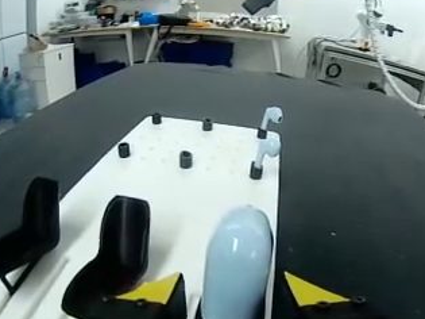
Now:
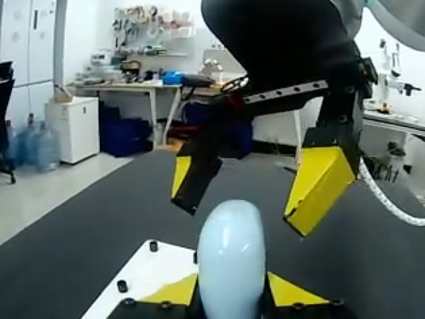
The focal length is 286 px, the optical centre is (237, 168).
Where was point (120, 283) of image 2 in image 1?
[122, 146]
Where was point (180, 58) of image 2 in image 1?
[156, 0]
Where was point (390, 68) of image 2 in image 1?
[372, 8]
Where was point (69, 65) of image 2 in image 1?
[42, 15]
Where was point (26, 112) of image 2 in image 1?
[0, 66]
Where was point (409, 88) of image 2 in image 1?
[391, 29]
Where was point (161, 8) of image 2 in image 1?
out of view
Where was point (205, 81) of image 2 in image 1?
[183, 19]
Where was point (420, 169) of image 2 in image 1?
hidden
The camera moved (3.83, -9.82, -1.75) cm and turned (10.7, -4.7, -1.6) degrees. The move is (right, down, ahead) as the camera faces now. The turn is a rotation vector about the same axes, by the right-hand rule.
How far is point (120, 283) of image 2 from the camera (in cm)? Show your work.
Same point in image 1: (122, 146)
Lens distortion: too large to triangulate
Estimated depth ~ 27.0 cm
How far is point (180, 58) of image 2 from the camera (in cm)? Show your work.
Same point in image 1: (156, 0)
Lens distortion: too large to triangulate
Estimated depth ~ 309.9 cm
